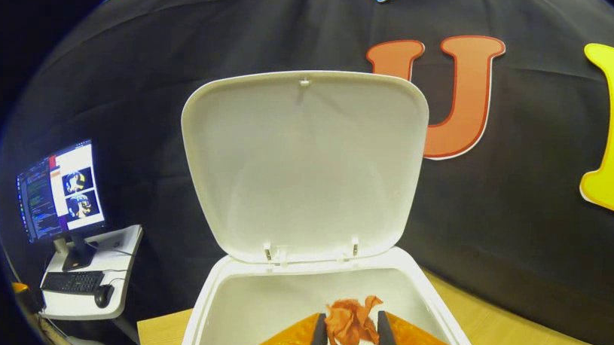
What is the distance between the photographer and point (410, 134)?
18.0 centimetres

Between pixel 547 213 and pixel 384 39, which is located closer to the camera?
pixel 547 213

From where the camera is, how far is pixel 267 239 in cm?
22.3

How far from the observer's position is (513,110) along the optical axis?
0.877ft

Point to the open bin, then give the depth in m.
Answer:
[224, 309], 0.205 m

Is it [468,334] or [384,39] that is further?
[384,39]

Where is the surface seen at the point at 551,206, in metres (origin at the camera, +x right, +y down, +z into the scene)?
(0.370, 0.037, 0.222)

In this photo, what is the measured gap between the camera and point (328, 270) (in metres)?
0.22

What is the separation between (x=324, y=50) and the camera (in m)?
0.63

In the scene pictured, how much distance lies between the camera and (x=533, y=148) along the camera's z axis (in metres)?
0.24

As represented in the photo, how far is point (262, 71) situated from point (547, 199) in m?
0.70

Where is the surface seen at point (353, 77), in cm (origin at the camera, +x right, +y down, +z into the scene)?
(3.0, -8.0, 16.4)

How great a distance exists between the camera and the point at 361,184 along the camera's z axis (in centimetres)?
20.1

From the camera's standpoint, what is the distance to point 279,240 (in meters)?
0.22

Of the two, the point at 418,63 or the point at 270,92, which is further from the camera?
the point at 418,63

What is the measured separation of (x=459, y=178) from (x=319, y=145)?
319 mm

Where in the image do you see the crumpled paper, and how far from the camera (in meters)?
(349, 324), 0.118 meters

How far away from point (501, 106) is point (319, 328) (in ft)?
1.38

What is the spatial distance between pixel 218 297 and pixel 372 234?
0.17 m

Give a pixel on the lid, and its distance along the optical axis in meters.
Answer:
(303, 166), 0.194 meters
